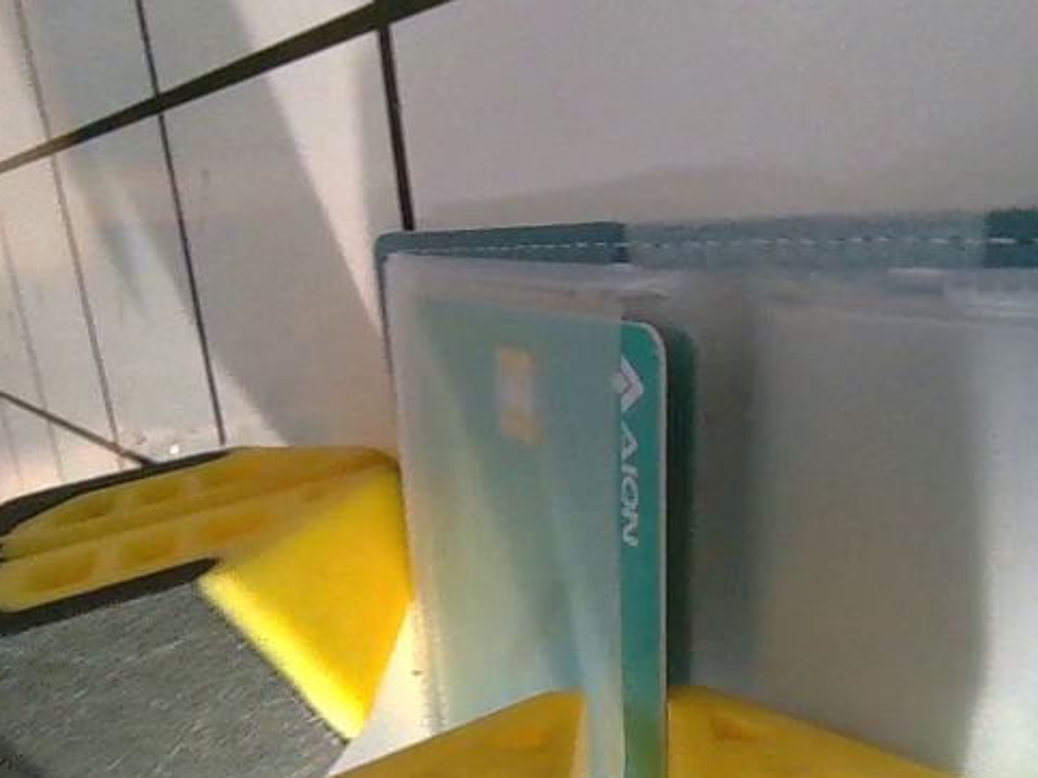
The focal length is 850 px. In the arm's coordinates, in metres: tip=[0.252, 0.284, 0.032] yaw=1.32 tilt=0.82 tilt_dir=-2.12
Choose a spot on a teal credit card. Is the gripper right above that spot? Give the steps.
Teal credit card: pixel (529, 409)
Going straight down, the gripper lands at: (634, 725)
Offset right in the image ≈ -0.021 m
Offset up in the image ≈ 0.033 m
Image right, in the arm's axes = (cos(yaw), sin(yaw)) = (cos(1.32), sin(1.32)) = (0.248, 0.969)
Image up, in the arm's axes = (-sin(yaw), cos(yaw)) = (-0.969, 0.248)
Move = offset right · image right + offset up · image up = -0.021 · (0.248, 0.969) + 0.033 · (-0.969, 0.248) = (-0.037, -0.012) m
New position = tip + move = (0.252, 0.284) + (-0.037, -0.012) = (0.215, 0.272) m
Length of the move = √((-0.037)² + (-0.012)²) = 0.039 m
Lined up (within 0.02 m)? 0.039 ≥ 0.02, so no
